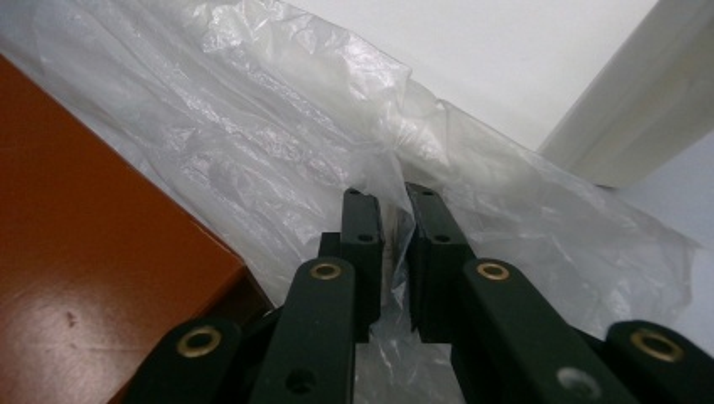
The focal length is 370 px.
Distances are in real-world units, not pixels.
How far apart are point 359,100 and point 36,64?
14.5 cm

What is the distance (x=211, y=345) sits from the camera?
53mm

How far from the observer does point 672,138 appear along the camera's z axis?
0.293 feet

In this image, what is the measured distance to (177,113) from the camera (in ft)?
0.41

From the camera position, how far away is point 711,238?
0.11 metres

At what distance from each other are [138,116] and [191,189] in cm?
4.8

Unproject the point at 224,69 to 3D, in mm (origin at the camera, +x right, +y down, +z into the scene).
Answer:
(-49, -49, 135)

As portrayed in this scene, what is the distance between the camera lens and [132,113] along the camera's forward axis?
0.442 ft

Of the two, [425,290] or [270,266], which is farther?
[270,266]

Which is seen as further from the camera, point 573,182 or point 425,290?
point 573,182

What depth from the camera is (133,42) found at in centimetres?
15.5

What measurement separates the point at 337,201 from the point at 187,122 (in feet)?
0.20

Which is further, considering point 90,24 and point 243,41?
point 90,24

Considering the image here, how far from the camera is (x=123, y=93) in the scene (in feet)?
0.47

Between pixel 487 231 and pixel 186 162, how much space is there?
90 millimetres

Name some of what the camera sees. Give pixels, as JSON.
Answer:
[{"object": "box", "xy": [83, 253]}]

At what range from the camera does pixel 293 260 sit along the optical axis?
9.7cm

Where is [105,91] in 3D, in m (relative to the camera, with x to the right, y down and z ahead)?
(-0.100, -0.044, 0.145)
